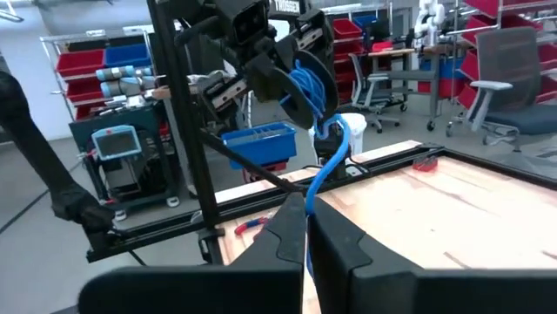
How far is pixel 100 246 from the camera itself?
0.610 meters

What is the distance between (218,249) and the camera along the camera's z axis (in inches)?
23.42

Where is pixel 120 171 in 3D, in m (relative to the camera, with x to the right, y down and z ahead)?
(-1.312, 0.106, 2.307)

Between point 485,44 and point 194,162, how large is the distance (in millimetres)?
2318

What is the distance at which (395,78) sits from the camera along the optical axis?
356.2cm

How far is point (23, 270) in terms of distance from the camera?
188.1 cm

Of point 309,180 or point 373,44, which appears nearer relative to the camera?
point 309,180

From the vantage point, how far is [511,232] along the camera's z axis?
20.08 inches

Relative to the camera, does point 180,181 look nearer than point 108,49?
Yes

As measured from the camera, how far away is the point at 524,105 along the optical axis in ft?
6.610

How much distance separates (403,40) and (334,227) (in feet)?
14.652

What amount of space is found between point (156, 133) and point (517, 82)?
273.5 centimetres

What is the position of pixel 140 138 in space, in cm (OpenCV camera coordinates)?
(-109.2, -15.8, 219.9)

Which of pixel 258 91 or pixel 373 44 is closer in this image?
pixel 258 91

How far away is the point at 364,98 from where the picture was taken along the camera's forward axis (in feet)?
12.253

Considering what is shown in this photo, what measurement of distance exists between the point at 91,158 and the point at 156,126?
533mm

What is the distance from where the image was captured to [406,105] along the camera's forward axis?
427.1 centimetres
